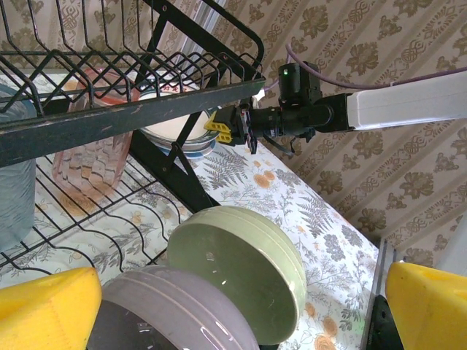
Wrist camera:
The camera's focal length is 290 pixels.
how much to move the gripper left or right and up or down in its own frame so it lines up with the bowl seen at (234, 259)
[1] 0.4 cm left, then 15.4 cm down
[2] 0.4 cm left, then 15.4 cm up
[1]
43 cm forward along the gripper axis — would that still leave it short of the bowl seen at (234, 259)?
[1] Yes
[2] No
[2]
